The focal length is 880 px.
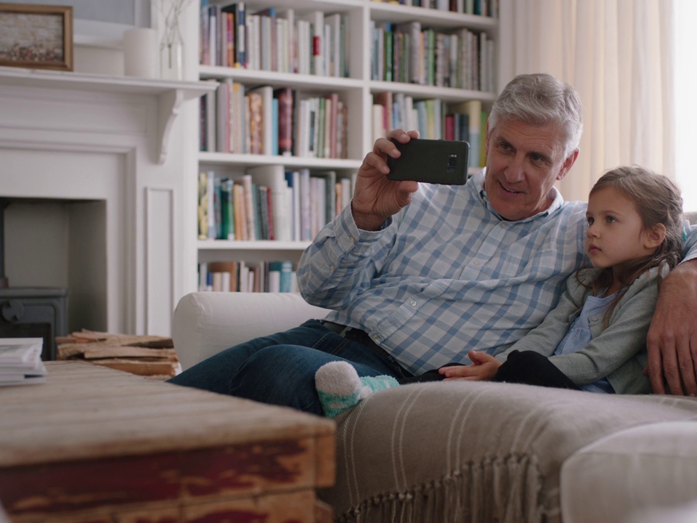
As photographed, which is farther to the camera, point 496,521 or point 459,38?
point 459,38

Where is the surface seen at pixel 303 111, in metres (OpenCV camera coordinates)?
(-0.17, -0.58, 3.38)

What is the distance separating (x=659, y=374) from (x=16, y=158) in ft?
7.29

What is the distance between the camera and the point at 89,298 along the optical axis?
3.18 meters

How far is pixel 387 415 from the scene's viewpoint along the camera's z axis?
4.11ft

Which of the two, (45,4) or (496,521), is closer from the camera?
(496,521)

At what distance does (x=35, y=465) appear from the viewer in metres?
0.74

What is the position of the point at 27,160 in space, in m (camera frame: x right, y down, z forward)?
(-1.05, -0.33, 2.88)

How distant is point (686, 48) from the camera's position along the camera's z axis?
112 inches

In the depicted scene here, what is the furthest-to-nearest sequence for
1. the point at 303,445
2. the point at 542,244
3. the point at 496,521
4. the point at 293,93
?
the point at 293,93, the point at 542,244, the point at 496,521, the point at 303,445

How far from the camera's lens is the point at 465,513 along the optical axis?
42.5 inches

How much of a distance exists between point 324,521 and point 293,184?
2547 mm

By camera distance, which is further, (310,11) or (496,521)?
(310,11)

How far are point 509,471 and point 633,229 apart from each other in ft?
2.20

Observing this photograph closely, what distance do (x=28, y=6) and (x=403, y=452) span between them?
221 cm

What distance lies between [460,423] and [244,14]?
245cm

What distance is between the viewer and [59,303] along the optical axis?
2.84 metres

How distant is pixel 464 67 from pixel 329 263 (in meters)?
2.21

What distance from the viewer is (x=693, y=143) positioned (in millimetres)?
2810

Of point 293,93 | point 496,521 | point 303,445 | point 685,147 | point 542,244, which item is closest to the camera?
point 303,445

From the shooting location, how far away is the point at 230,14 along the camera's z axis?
10.6 ft

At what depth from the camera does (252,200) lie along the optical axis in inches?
130

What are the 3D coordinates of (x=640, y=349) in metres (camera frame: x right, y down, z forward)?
(0.50, 0.15, 1.49)
